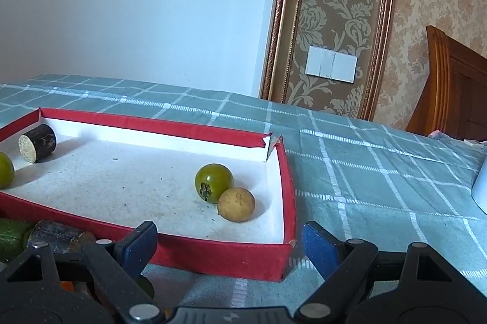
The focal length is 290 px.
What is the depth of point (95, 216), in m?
0.215
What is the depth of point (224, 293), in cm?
17.1
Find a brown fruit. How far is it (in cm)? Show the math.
Position in the image: (236, 203)
Opposite edges: (219, 198), (253, 210)
Size in the image = sqrt((253 - 219)**2 + (210 - 198)**2) = 36 px
Actual size ~ 2.9 cm
Depth = focal length * actual size / size in the image = 290 * 2.9 / 36 = 23.4 cm
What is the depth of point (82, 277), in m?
0.080
